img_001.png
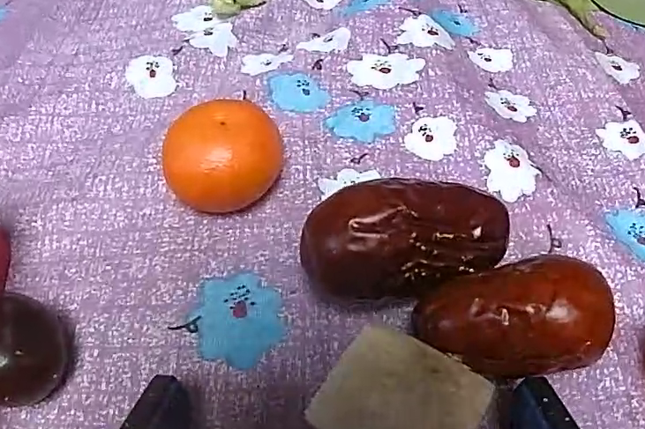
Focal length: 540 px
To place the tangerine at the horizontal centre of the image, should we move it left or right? right
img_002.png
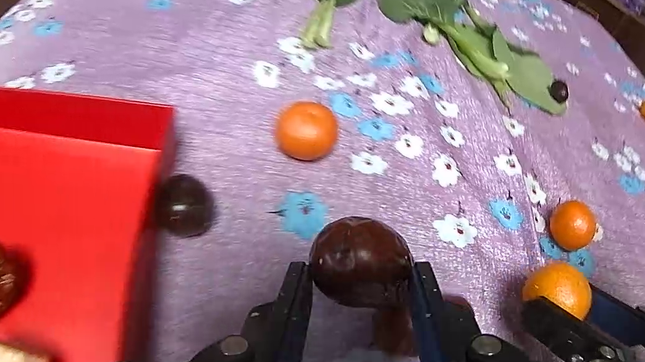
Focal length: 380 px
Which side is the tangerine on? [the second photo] right
